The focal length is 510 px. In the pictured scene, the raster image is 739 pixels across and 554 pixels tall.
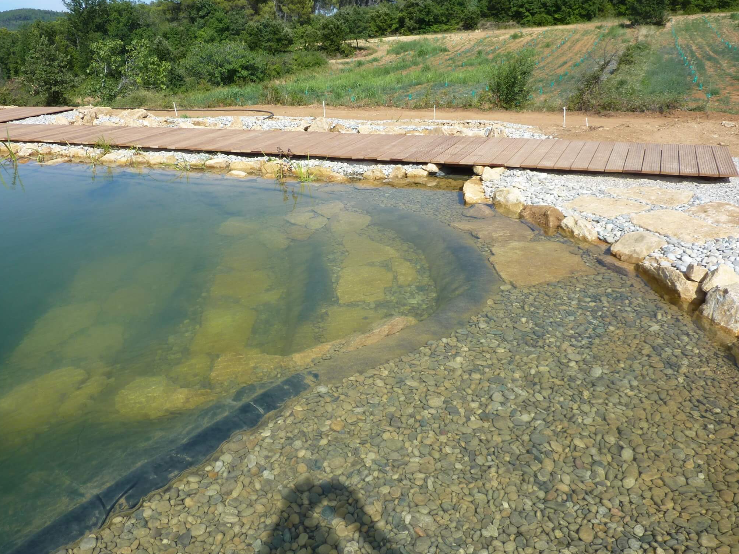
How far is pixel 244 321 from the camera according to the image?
3481 mm

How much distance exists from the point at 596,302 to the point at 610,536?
1825 millimetres

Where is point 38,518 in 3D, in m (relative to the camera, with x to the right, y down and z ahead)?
(-1.33, 0.97, 2.05)

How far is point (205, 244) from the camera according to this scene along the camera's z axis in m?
4.71

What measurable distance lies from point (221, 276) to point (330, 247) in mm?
976

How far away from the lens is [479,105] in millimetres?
11046

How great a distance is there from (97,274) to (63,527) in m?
2.72

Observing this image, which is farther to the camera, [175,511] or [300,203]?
[300,203]

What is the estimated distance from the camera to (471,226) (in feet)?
15.4

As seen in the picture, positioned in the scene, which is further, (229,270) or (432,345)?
(229,270)

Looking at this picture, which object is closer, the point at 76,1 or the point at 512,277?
the point at 512,277

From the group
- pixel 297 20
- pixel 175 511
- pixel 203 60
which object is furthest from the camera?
pixel 297 20

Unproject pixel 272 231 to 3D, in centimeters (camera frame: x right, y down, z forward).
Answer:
(-94, -44, 493)

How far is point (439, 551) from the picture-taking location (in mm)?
1816

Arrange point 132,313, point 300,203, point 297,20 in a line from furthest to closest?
point 297,20
point 300,203
point 132,313

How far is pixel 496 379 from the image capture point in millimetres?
2670

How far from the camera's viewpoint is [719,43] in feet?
63.3

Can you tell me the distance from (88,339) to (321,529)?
90.0 inches

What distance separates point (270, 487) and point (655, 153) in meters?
5.89

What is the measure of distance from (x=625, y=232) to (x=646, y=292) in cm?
95

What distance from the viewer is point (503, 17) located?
1286 inches

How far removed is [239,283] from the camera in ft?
13.1

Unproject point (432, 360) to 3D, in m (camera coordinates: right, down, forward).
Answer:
(0.35, 0.47, 2.85)
